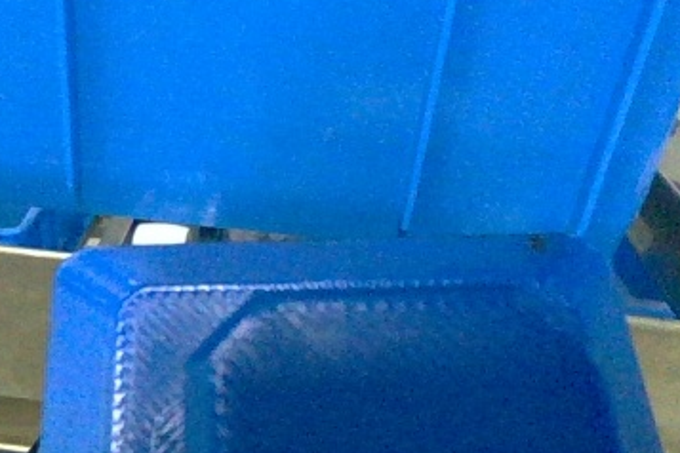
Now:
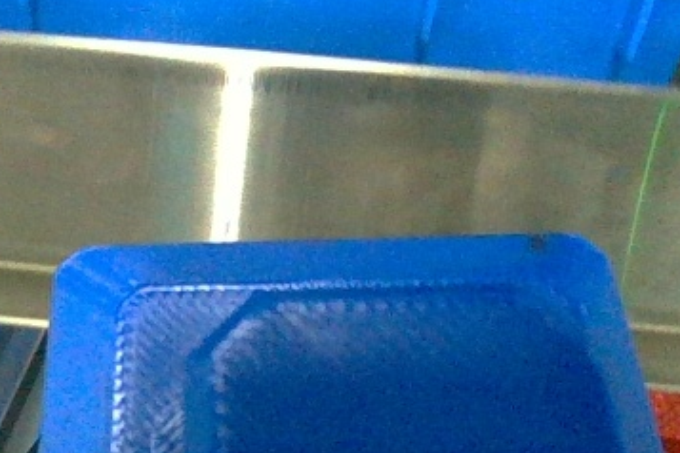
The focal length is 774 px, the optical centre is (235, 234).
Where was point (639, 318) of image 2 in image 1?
out of view
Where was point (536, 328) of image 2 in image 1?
on the gripper
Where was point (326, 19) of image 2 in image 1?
[323, 207]
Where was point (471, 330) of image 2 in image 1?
on the gripper
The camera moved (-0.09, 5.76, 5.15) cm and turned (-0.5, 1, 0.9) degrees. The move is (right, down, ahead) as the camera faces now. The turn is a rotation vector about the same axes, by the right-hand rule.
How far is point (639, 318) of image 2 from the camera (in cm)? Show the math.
Match in image 1: out of view, so can't triangulate
Depth by eye ≈ 24.5 cm
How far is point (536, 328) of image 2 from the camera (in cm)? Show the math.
Match in image 1: it moves with the camera, so can't triangulate
Depth by eye ≈ 6.4 cm
